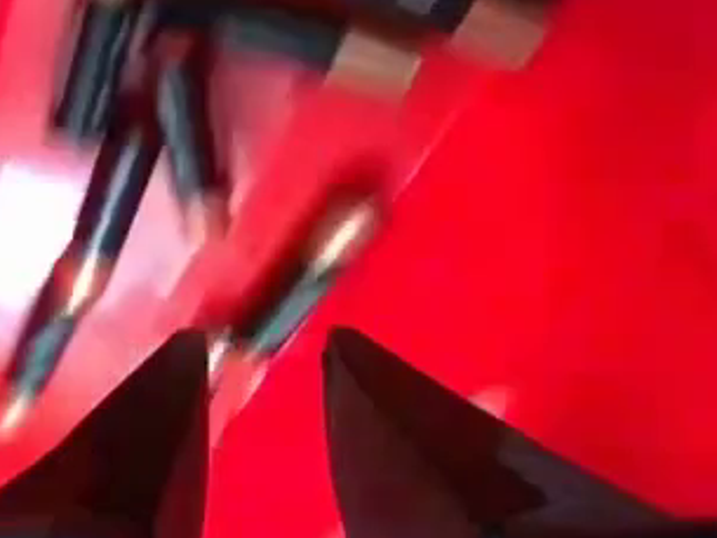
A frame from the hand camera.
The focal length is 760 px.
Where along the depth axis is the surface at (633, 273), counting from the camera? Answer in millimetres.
Approx. 152mm
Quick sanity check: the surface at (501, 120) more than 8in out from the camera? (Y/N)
N
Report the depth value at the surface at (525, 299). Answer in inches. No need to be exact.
Approx. 6in
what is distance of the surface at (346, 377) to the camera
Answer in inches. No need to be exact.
Approx. 4in
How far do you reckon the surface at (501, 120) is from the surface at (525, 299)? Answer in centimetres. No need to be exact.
Approx. 4cm
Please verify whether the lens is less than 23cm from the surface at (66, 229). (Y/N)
Y
